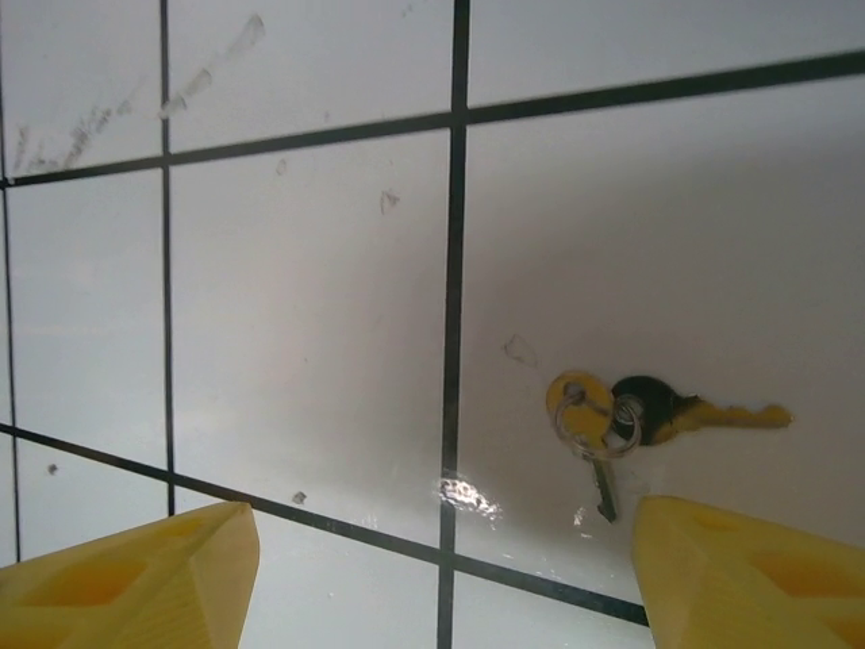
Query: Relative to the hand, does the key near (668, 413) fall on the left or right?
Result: Right
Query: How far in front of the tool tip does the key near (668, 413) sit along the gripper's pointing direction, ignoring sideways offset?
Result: 1.4 cm
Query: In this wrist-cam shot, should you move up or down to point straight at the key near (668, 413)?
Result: Up
